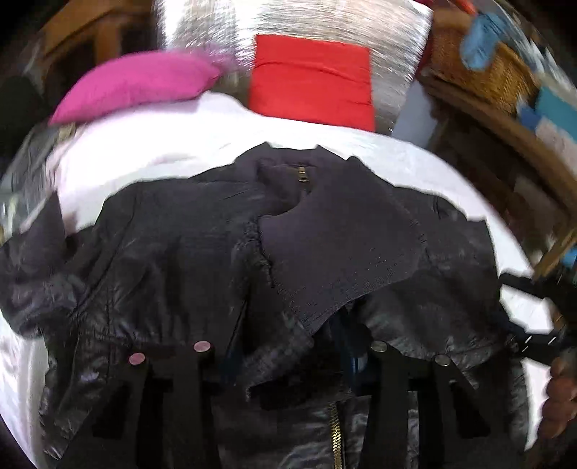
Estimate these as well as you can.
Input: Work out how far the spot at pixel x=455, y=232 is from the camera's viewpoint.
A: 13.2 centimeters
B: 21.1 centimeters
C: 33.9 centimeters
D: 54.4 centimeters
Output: B
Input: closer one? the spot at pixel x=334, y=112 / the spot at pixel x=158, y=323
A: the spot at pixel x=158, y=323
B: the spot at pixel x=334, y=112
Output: A
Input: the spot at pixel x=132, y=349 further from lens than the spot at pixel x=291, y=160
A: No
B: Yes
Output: A
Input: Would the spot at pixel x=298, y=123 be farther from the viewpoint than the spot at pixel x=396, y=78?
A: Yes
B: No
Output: B
